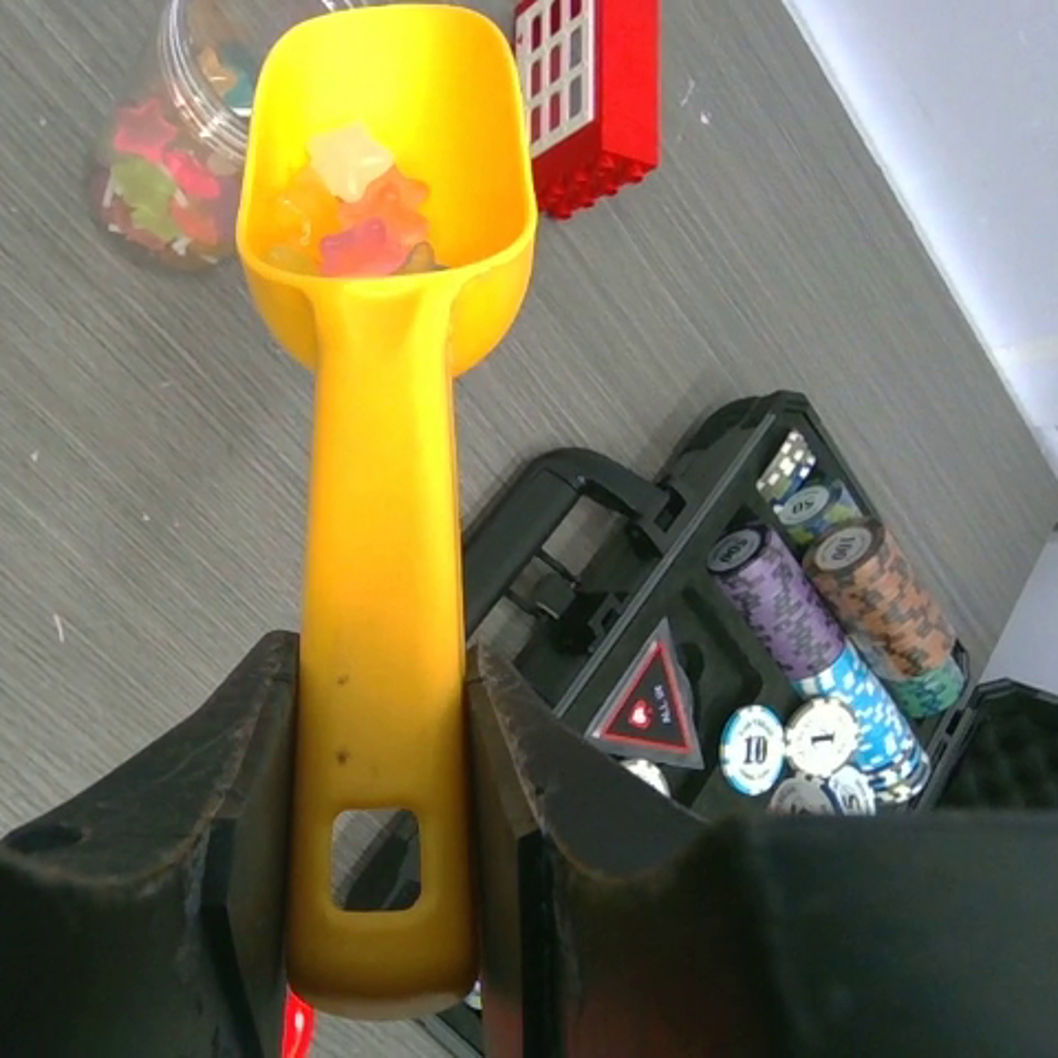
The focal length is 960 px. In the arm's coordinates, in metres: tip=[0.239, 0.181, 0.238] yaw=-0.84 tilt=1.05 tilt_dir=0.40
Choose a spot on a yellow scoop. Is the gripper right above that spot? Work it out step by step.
Yellow scoop: pixel (397, 67)
Going straight down, the gripper lands at: (85, 641)
Error right in the picture ≈ 0.036 m
Error up in the picture ≈ 0.140 m
Picture right, in the arm's axes = (cos(yaw), sin(yaw)) = (cos(-0.84), sin(-0.84)) = (0.667, -0.745)
Picture up, in the arm's axes = (-sin(yaw), cos(yaw)) = (0.745, 0.667)
Move = error right * picture right + error up * picture up = 0.036 * (0.667, -0.745) + 0.140 * (0.745, 0.667) = (0.128, 0.067) m
Target = tip + move = (0.239, 0.181) + (0.128, 0.067) = (0.367, 0.248) m
Length of the move = sqrt(0.128^2 + 0.067^2) = 0.144 m
Lined up (within 0.02 m)? 0.144 >= 0.02, so no
